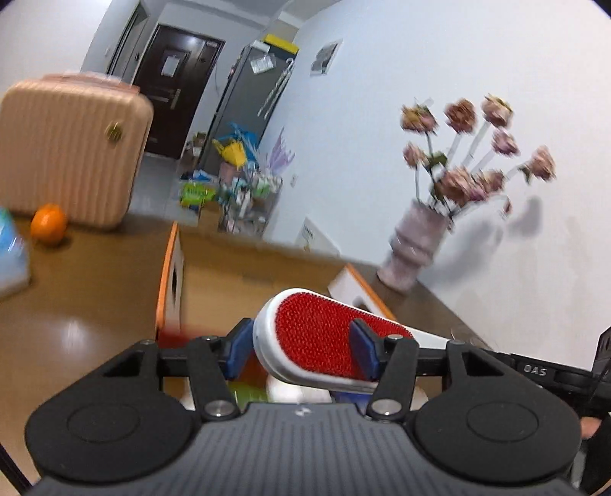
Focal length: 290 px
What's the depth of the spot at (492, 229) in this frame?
roughly 71 cm
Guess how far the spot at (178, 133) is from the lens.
roughly 394 cm
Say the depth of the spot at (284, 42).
roughly 249 cm
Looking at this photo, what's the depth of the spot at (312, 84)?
roughly 205 cm
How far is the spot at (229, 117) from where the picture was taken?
roughly 263 cm
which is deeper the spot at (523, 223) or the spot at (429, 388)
the spot at (523, 223)
